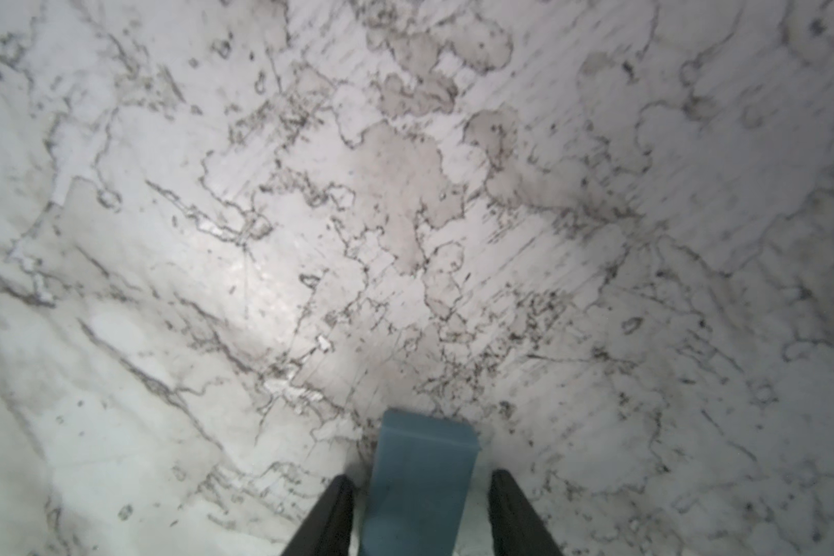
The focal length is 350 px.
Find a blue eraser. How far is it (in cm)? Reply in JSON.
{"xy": [427, 449], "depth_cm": 8.4}
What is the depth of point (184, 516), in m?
0.101
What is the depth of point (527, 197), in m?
0.085
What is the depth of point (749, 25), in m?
0.078
